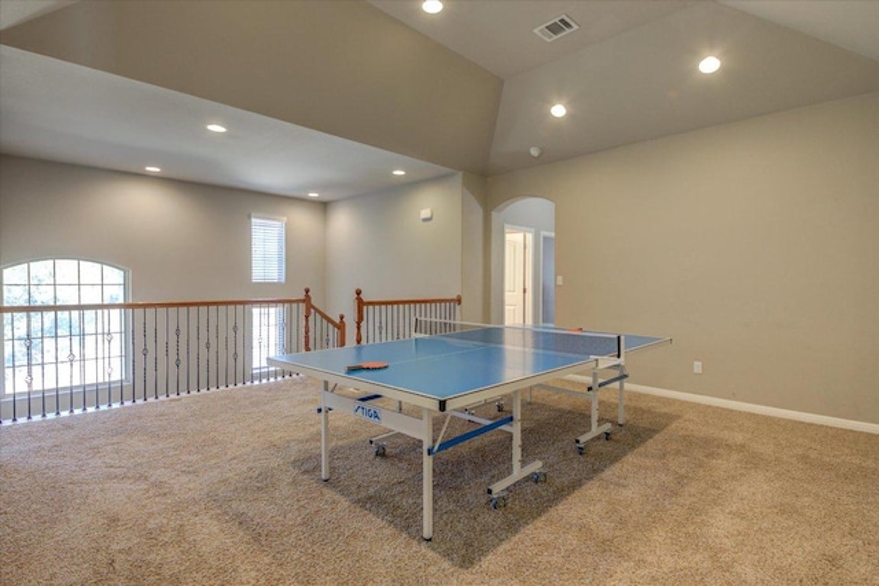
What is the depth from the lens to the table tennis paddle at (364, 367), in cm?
226.1
